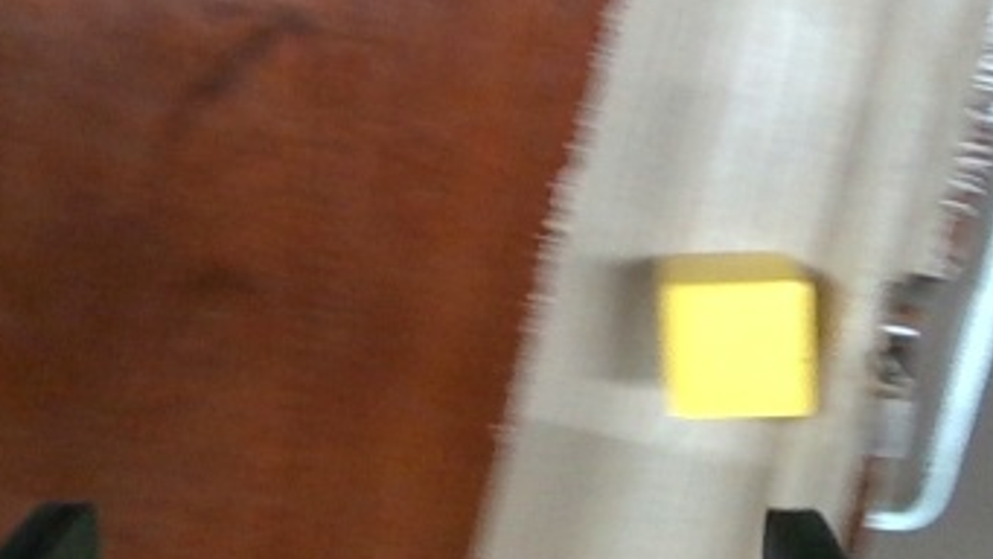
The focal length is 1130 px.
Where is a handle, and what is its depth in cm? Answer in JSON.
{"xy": [921, 513], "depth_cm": 41.9}
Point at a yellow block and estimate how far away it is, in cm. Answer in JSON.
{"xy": [735, 310], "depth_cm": 39.6}
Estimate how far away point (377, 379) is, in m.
0.37
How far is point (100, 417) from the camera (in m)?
0.39
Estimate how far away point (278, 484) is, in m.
0.38
